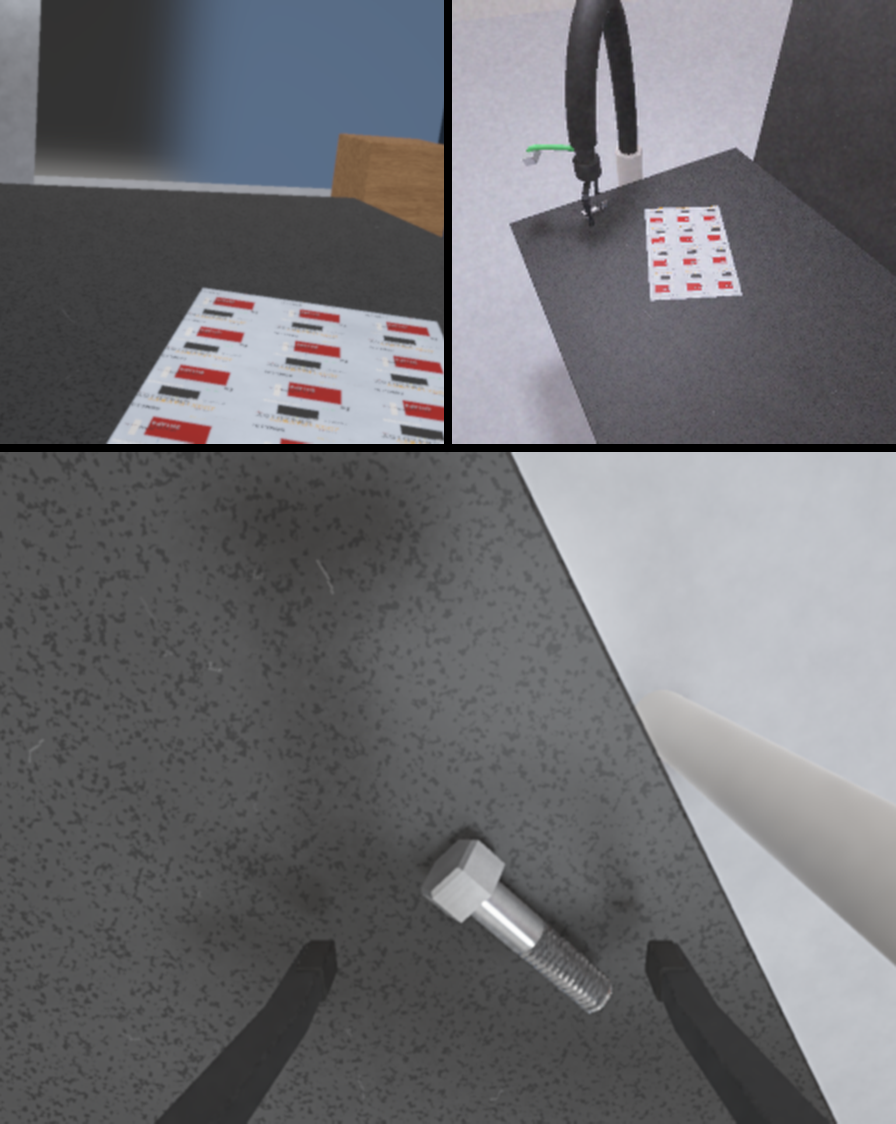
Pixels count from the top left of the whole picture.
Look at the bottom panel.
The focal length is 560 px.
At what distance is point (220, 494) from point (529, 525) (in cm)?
9.3

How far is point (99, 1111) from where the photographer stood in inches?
10.08

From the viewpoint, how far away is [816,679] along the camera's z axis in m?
0.831

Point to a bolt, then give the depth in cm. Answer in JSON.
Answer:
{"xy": [497, 909], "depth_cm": 19.1}

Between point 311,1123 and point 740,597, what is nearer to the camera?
point 311,1123

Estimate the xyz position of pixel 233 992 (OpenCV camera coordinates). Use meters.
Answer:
(-0.086, 0.083, 0.232)

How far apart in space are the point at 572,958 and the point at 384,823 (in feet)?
0.278

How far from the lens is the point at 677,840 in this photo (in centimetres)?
20.1

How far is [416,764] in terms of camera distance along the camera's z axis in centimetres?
19.6

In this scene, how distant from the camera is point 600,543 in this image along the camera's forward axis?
78.4 centimetres

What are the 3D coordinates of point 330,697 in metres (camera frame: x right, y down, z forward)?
(-0.039, -0.030, 0.189)

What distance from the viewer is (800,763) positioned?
1.571 feet

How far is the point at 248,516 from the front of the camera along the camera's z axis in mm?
172

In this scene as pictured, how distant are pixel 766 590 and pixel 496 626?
0.803 metres

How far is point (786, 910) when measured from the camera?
0.969 meters

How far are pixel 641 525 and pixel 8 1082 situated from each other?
2.819 feet
